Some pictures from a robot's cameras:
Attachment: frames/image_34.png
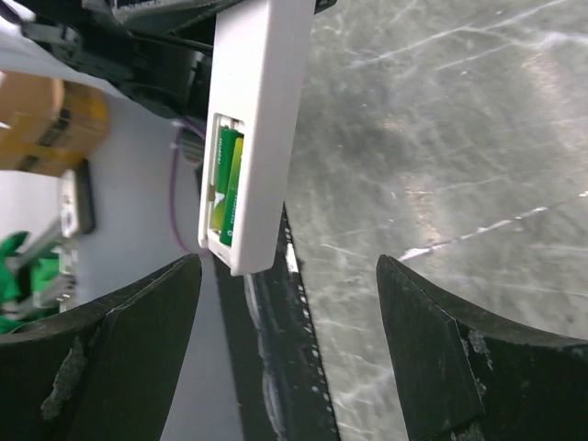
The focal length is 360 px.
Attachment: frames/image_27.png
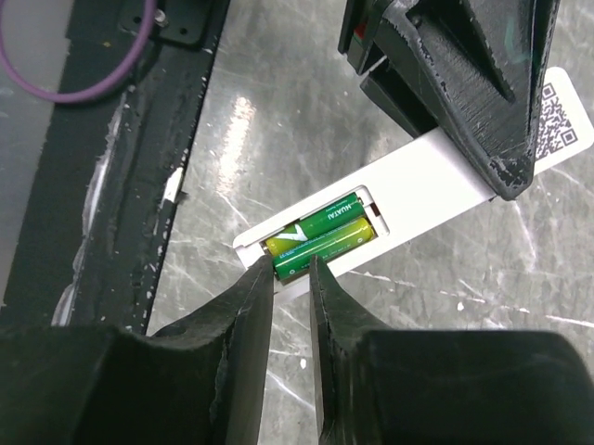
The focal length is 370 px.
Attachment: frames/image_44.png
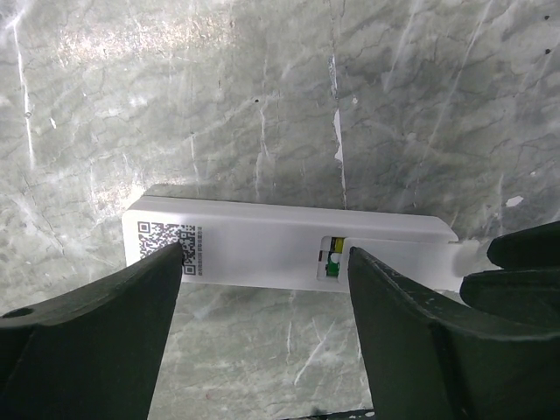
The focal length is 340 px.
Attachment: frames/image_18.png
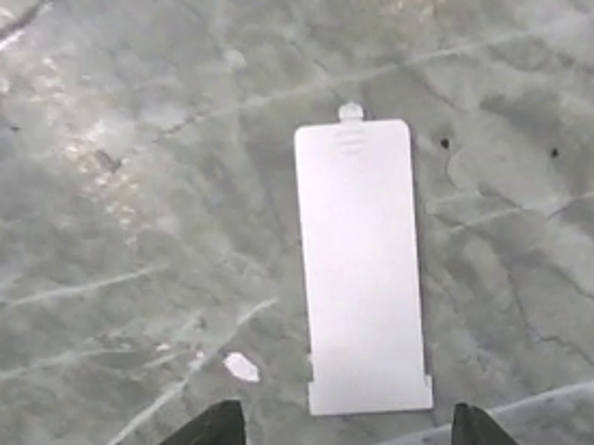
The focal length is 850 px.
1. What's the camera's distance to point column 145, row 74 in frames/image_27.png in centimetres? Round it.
Approx. 31 centimetres.
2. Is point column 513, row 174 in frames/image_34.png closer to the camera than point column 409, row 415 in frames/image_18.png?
No.
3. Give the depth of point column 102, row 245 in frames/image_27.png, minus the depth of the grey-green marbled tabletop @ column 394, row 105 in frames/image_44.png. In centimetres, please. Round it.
15 centimetres.
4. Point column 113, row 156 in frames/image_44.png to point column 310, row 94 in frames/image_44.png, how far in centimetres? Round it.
Approx. 9 centimetres.
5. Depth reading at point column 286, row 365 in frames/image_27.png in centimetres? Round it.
Approx. 31 centimetres.
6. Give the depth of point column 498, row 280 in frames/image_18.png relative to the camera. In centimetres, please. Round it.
Approx. 18 centimetres.
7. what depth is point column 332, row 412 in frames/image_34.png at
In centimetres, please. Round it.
Approx. 32 centimetres.
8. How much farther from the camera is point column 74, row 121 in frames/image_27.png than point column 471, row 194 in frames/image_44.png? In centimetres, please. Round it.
14 centimetres.
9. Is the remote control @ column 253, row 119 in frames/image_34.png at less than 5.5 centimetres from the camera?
No.
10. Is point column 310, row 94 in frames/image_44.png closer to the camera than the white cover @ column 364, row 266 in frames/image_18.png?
Yes.
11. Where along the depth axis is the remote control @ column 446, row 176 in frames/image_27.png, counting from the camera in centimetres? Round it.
Approx. 14 centimetres.
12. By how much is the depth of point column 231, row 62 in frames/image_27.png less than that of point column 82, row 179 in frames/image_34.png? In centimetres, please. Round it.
37 centimetres.
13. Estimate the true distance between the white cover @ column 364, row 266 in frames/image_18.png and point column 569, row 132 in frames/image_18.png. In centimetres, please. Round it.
Approx. 5 centimetres.
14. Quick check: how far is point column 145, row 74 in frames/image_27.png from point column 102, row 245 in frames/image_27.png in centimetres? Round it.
Approx. 15 centimetres.
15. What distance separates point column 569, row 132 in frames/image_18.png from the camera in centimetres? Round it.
Approx. 18 centimetres.
